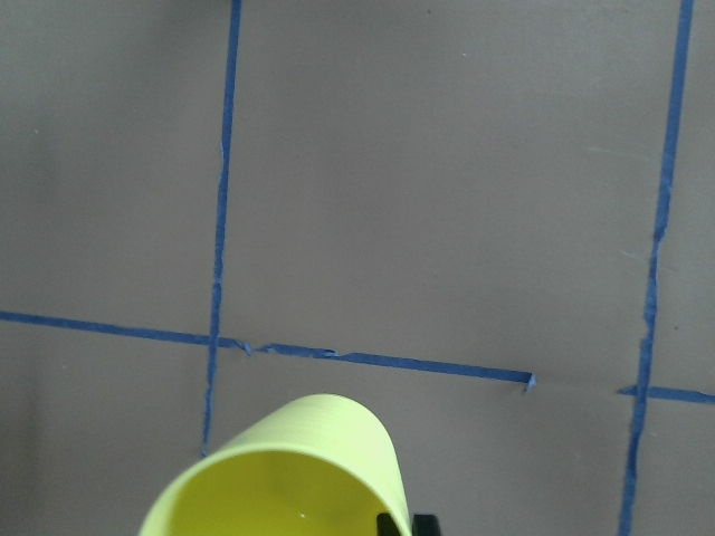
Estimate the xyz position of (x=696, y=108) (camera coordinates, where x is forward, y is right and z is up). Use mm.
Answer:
(433, 284, 133)

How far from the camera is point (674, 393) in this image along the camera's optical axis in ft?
1.44

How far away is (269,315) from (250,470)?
0.30 meters

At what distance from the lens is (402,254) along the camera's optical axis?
0.48 metres

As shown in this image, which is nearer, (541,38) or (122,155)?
(541,38)

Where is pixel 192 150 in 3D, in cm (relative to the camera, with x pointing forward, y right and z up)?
(51.4, -16.5, 11.6)

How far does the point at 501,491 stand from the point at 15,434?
0.51 metres

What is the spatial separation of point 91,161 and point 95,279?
123 mm

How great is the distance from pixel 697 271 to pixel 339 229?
0.31 meters

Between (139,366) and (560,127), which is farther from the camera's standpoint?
(139,366)

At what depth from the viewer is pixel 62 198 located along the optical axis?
541mm

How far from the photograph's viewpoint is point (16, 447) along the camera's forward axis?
554mm

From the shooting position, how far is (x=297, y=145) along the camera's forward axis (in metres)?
0.49

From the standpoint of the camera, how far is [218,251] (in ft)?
1.68

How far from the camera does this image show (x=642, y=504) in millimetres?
445

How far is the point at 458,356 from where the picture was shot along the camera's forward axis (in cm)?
47.2

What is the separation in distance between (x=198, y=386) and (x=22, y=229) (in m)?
0.26

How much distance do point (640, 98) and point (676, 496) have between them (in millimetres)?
342

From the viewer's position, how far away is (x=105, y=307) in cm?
53.4

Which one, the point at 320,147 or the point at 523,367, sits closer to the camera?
the point at 523,367

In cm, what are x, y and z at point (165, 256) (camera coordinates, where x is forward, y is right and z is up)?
(52.1, -19.5, 1.0)
